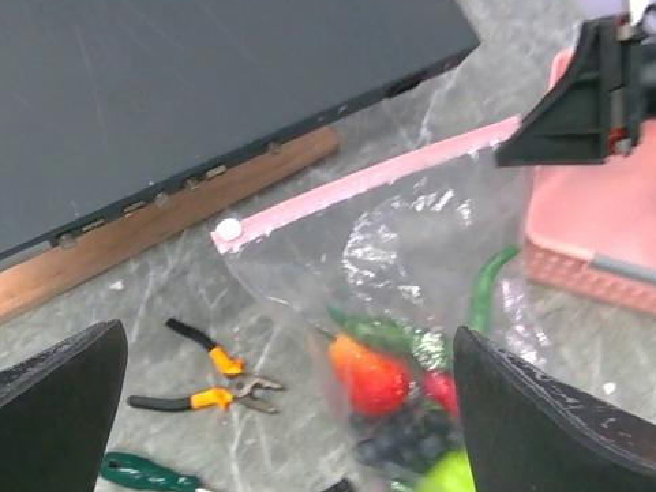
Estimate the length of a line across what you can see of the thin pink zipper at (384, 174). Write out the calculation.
Real span ≈ 26.1 cm
Opposite edges: (215, 244), (518, 119)
Apparent span = √((518 - 215)² + (244 - 119)²) = 328 px
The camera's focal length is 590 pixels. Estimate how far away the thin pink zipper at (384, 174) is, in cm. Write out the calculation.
Depth = focal length × real span / apparent span = 590 × 26.1 / 328 = 46.9 cm
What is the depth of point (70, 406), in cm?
11.6
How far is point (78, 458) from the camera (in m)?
0.12
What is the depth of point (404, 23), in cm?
47.0
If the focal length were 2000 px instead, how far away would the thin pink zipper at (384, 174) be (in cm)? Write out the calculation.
Depth = focal length × real span / apparent span = 2000 × 26.1 / 328 = 159.1 cm
